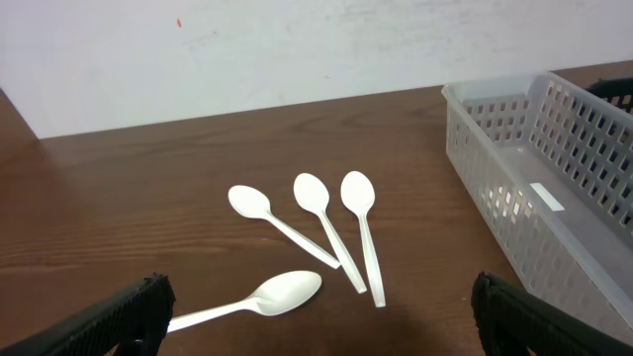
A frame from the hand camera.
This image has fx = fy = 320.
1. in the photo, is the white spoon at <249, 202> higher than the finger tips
yes
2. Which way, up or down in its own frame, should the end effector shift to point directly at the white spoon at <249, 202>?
down
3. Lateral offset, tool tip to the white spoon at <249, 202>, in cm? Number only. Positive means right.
-8.1
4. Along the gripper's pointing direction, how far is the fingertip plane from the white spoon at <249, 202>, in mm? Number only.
252
